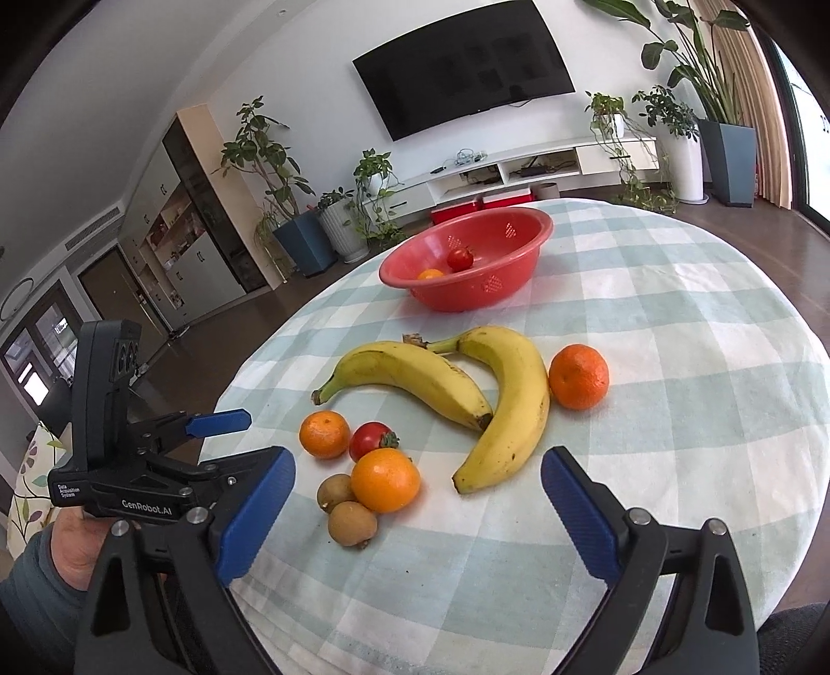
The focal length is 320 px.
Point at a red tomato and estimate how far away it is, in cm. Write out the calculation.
Position in the image: (370, 436)
Endpoints: (349, 446), (393, 431)
Size in pixels = √((393 - 349)² + (446 - 431)²) = 46 px
True size ≈ 3.0 cm
Depth = focal length × true size / size in pixels = 320 × 3.0 / 46 = 20.9 cm
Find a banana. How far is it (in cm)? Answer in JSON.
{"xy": [413, 368], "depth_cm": 22.5}
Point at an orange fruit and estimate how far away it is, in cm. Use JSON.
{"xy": [577, 376], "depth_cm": 16.2}
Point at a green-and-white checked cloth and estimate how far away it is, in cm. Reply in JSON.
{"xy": [454, 566], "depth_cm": 13.5}
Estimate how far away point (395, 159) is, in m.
2.023
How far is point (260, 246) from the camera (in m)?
2.768
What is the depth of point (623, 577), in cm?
4.4
